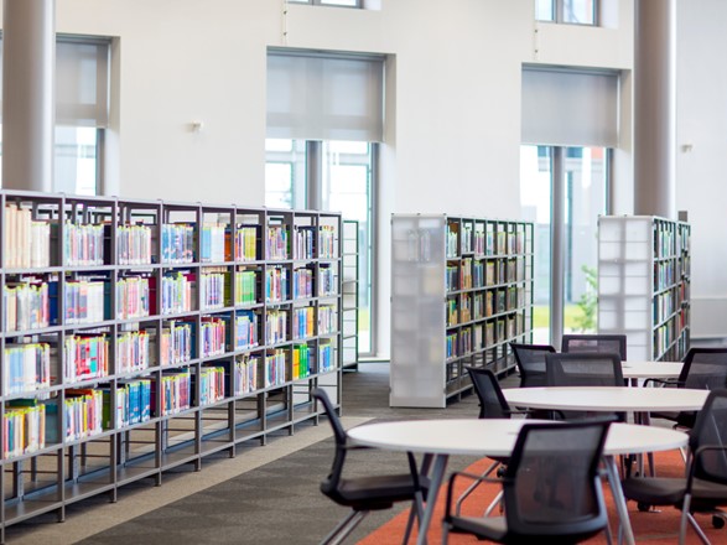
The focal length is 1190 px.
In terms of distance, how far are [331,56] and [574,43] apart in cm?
373

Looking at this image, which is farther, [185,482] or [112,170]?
[112,170]

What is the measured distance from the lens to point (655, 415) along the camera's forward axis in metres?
8.31

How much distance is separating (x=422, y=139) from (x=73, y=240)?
1005cm

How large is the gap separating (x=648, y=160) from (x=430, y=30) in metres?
3.50

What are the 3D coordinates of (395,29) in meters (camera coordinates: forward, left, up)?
(16.42, -0.44, 3.35)

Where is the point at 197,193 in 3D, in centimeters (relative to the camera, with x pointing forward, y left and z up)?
(1518, 210, 100)

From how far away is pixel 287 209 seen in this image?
10.1 m

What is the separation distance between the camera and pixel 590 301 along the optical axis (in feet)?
60.9

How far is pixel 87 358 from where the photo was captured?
7.15 meters

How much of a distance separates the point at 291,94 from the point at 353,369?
3.82 m

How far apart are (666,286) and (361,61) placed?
5491mm

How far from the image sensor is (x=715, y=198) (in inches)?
734

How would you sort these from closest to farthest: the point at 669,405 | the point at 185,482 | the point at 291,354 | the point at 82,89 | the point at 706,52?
the point at 669,405 → the point at 185,482 → the point at 291,354 → the point at 82,89 → the point at 706,52

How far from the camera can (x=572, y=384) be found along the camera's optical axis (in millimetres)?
7690

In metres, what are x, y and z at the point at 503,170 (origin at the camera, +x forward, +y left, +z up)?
(17.06, -2.00, 1.46)

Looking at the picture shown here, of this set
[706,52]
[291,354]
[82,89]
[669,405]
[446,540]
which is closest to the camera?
[446,540]

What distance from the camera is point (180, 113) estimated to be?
15157mm

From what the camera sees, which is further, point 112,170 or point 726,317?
point 726,317

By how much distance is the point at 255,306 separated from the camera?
9.42 meters

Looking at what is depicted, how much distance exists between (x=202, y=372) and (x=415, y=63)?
8835mm

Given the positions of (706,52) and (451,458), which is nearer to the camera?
(451,458)

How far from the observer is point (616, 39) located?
58.4ft
